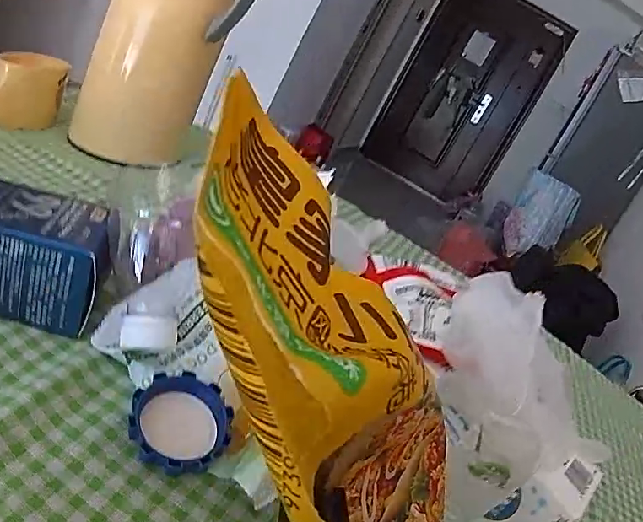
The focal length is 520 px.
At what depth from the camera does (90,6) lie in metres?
2.960

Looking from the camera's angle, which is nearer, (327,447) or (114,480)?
(327,447)

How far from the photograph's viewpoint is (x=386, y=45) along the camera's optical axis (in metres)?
3.969

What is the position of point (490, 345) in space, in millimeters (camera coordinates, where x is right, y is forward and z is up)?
(88, 257, -41)

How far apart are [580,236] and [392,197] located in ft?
5.327

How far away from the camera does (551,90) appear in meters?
4.226

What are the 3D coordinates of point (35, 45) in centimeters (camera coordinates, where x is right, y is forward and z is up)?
(-202.0, 317.1, 169.5)

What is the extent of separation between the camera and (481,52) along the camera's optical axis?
14.291ft

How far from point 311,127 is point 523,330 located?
10.312ft

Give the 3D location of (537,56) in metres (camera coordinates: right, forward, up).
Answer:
(1.914, 4.191, 1.941)

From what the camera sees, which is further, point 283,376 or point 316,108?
point 316,108

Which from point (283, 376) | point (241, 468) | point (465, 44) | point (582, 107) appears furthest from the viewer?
point (465, 44)

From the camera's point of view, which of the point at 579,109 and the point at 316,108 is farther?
the point at 316,108

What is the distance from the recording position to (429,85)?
458.7 cm

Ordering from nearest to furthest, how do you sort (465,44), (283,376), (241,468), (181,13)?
1. (283,376)
2. (241,468)
3. (181,13)
4. (465,44)

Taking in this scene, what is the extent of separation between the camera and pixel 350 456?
0.322ft

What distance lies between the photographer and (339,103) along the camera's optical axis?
4051mm

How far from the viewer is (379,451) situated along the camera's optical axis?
0.106 meters

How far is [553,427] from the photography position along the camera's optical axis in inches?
10.40

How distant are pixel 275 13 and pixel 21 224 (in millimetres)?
2752

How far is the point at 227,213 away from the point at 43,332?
9.01 inches

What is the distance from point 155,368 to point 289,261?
187 millimetres

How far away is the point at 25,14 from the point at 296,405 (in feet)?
13.693
